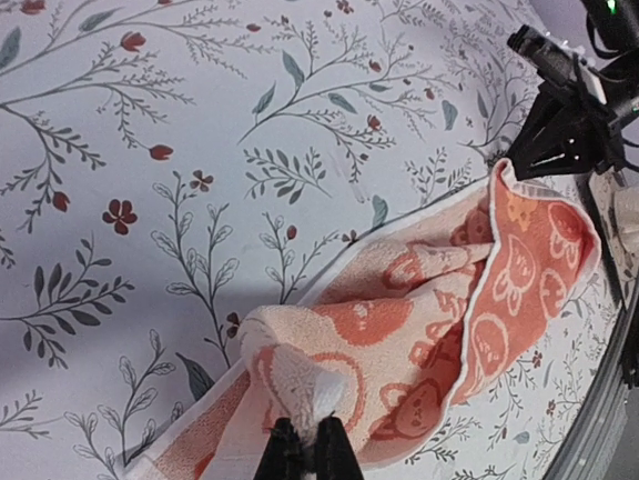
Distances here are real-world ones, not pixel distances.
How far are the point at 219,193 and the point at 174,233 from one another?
32 mm

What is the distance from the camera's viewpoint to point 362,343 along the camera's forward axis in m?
0.188

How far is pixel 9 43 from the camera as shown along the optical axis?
0.143 m

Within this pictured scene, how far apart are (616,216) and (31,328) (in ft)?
2.178

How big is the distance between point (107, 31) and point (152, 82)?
0.047 metres

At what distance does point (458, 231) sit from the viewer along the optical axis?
0.269 metres

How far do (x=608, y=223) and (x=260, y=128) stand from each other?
50.6cm

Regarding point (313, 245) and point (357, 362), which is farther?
point (313, 245)

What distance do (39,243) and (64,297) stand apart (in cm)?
2.8

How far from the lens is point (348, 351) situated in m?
0.182

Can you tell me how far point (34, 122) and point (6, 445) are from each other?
158mm

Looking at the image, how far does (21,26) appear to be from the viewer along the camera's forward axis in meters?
0.147

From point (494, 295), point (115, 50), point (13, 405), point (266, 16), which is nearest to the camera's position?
point (13, 405)

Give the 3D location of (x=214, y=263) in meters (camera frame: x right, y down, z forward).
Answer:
(-0.052, 0.012, 0.182)

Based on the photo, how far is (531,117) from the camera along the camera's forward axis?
292 mm

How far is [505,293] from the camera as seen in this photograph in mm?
258

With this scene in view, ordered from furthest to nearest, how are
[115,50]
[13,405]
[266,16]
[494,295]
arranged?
[494,295] > [266,16] > [115,50] > [13,405]

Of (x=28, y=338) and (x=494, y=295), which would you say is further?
(x=494, y=295)

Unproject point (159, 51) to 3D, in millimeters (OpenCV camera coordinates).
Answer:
(-92, -109, 187)

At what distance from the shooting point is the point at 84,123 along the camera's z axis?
16.1cm

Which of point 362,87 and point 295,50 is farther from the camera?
point 362,87

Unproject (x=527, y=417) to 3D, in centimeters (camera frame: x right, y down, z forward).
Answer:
(18.9, 15.9, 28.2)

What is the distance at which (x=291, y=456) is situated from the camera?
75mm
